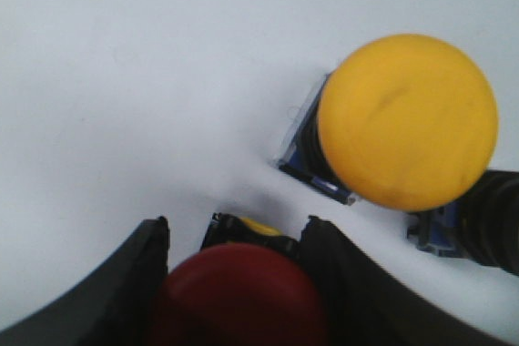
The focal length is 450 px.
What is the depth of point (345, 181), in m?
0.098
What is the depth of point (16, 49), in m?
0.169
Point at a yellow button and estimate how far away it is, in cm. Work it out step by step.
Location: (408, 114)
Edge pixels: (346, 60), (471, 185)
Apparent size = sqrt((471 - 346)**2 + (185 - 60)**2) = 177 px
True size ~ 3.8 cm
Depth = focal length * true size / apparent size = 450 * 3.8 / 177 = 9.7 cm
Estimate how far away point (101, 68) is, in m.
0.170
